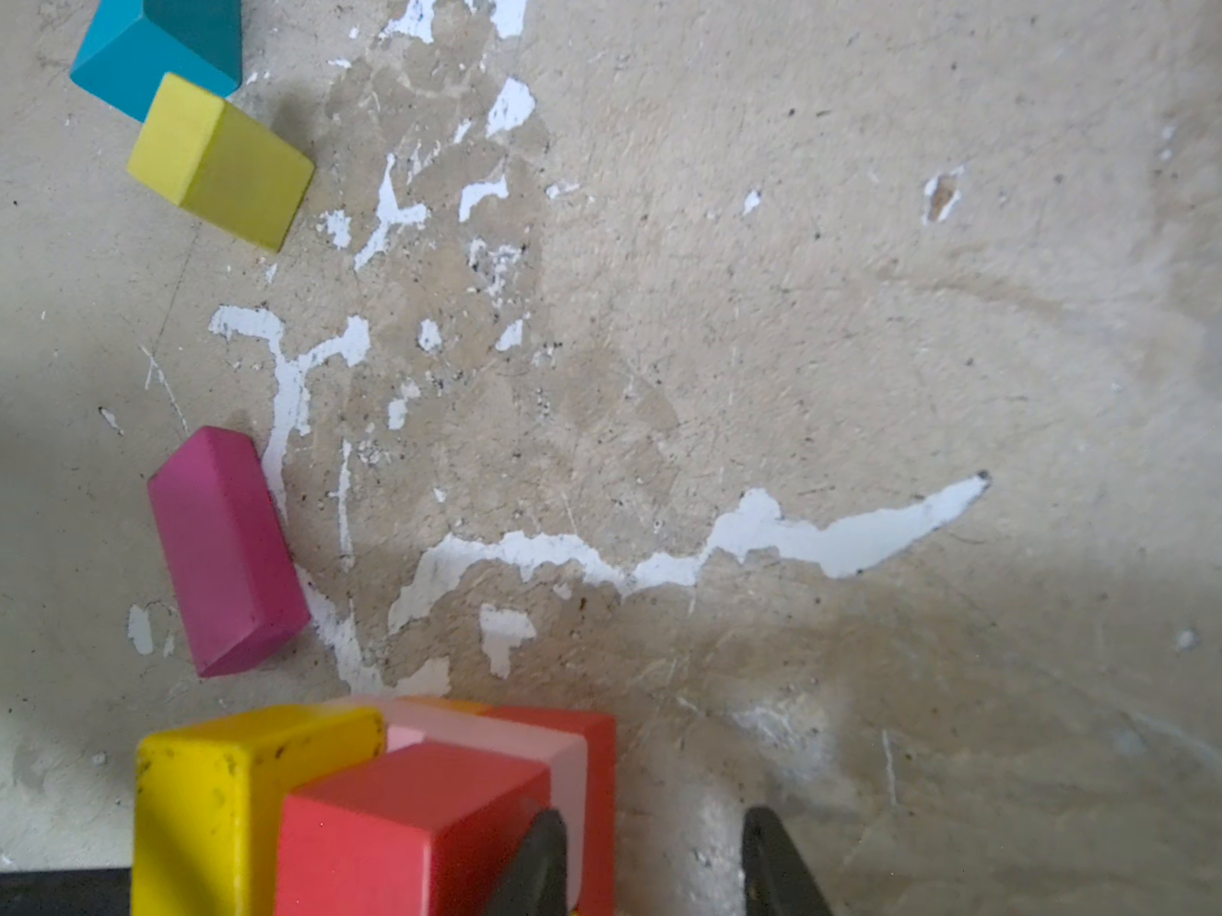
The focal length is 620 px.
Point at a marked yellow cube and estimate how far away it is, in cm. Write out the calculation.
Location: (210, 159)
Edges: (195, 214), (245, 114)
Apparent span = √((245 − 195)² + (214 − 114)²) = 112 px
Real span ≈ 2.9 cm
Distance from the camera = focal length × real span ÷ apparent span = 620 × 2.9 ÷ 112 = 16.1 cm
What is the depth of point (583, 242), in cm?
15.2
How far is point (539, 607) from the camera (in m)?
0.15
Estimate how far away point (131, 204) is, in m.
0.23
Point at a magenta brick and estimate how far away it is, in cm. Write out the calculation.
Location: (240, 601)
Edges: (193, 435), (258, 663)
Apparent span = √((258 − 193)² + (663 − 435)²) = 237 px
Real span ≈ 6.4 cm
Distance from the camera = focal length × real span ÷ apparent span = 620 × 6.4 ÷ 237 = 16.7 cm
